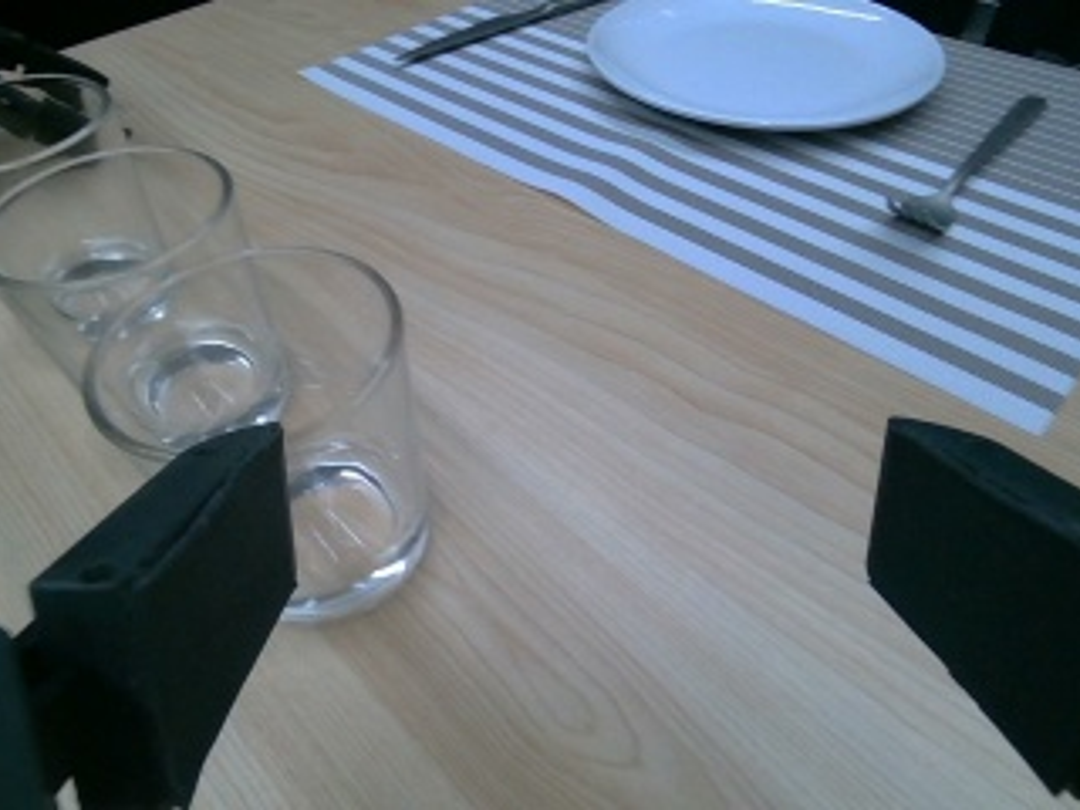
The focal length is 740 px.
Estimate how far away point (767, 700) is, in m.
0.195
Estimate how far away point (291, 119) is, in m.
0.426
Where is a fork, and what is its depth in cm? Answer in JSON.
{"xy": [926, 210], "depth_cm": 32.8}
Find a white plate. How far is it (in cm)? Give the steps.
Position in the image: (740, 62)
Endpoints: (595, 65), (943, 65)
Apparent size = 943 - 595 = 348 px
Physical size ~ 19.1 cm
Depth = focal length * physical size / apparent size = 740 * 19.1 / 348 = 40.6 cm
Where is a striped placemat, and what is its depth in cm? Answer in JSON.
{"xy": [983, 305], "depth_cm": 29.5}
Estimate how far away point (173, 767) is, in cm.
6.6
